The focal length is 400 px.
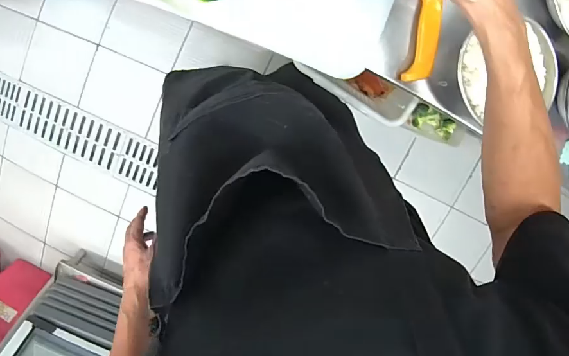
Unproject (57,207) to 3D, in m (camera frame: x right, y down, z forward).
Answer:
(-0.976, 0.133, 1.498)

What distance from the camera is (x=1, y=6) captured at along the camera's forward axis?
1.19m

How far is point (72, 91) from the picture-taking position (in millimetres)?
1332

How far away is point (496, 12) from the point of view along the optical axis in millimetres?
276

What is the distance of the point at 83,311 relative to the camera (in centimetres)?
124.9

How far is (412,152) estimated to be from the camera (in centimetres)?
149.4

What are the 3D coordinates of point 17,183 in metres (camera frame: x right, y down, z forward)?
(-1.167, 0.031, 1.440)

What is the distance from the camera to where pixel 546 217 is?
307 mm

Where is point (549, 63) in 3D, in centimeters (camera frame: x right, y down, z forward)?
(38.4, -16.0, 45.7)

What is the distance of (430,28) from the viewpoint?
48.6 cm

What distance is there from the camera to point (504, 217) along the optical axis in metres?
0.35

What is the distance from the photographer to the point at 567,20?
441 mm
